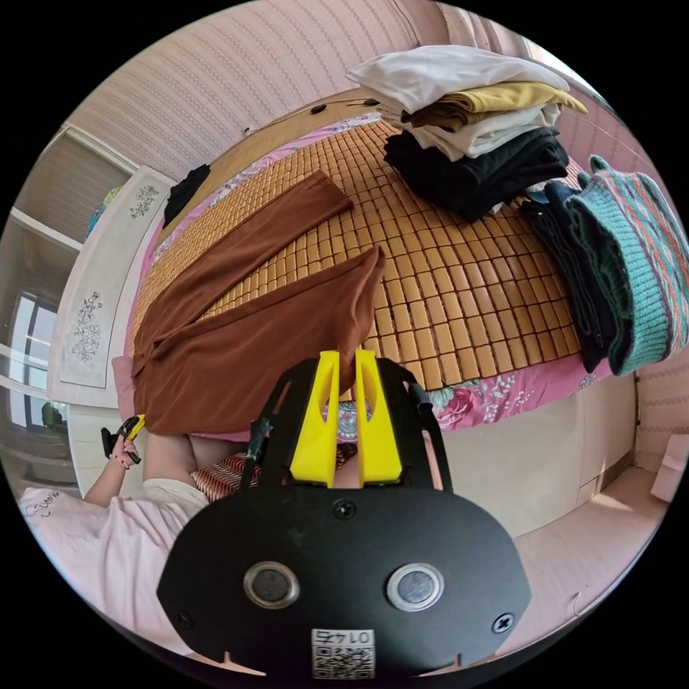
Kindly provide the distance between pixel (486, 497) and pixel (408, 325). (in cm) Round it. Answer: approx. 81 cm
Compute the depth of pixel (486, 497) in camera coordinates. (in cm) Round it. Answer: approx. 54 cm
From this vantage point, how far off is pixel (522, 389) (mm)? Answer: approx. 192 mm
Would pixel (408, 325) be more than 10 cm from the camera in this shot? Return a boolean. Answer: true
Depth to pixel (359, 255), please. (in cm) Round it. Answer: approx. 28 cm
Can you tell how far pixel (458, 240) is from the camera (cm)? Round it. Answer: approx. 25 cm
